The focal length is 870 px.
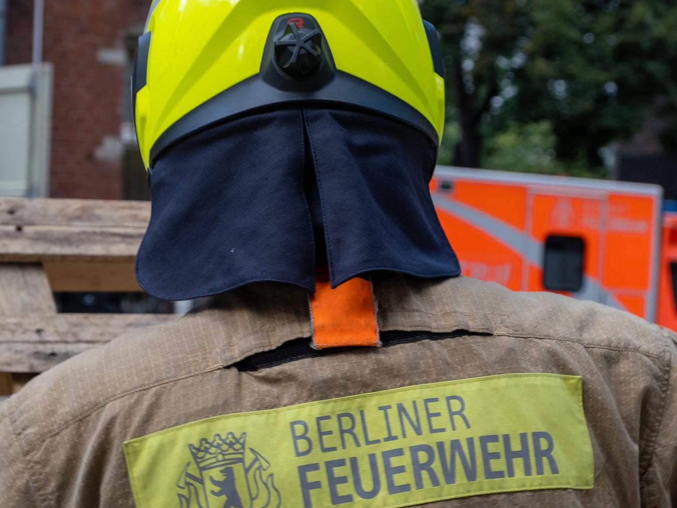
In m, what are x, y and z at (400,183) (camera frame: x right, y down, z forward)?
(0.09, -0.10, 1.19)

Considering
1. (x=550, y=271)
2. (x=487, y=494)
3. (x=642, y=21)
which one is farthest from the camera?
(x=642, y=21)

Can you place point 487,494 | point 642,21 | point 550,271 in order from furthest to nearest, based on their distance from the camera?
point 642,21 > point 550,271 > point 487,494

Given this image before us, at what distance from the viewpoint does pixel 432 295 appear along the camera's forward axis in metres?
1.20

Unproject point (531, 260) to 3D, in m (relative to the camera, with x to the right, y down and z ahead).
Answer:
(1.69, 0.06, 7.57)

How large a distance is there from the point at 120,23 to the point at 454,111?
32.9 ft

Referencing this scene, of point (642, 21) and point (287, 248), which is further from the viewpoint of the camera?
point (642, 21)

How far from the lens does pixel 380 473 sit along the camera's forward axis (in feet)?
3.51

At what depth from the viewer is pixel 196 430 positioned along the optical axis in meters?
1.05

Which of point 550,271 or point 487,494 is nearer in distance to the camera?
point 487,494

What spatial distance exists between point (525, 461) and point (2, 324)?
51.9 inches

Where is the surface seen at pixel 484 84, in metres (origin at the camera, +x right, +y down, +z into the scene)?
(2.57, -2.99, 15.25)

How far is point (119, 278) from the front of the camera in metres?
2.50

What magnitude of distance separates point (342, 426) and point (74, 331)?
109 centimetres

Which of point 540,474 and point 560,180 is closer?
point 540,474

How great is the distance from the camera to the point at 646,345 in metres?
1.22

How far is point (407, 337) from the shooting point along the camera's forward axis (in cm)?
114

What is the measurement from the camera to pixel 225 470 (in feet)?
3.42

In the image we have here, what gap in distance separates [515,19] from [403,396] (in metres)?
14.0

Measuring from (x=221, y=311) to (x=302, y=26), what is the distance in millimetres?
399

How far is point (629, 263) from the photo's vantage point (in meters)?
7.88

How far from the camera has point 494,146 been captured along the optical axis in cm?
2270

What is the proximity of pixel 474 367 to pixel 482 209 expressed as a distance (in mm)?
6486
